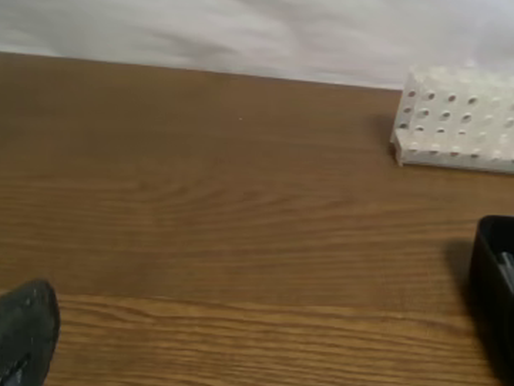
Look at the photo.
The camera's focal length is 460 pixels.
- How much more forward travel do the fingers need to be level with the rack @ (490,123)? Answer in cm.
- ~36 cm
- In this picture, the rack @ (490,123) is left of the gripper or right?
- right
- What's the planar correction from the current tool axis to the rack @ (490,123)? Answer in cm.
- right 20 cm, down 12 cm
